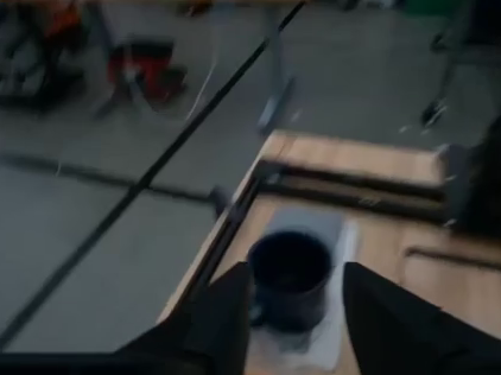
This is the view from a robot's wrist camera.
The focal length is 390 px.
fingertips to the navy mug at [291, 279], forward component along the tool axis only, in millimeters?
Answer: 352
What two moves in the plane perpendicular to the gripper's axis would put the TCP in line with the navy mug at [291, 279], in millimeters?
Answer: 18 right; 195 down
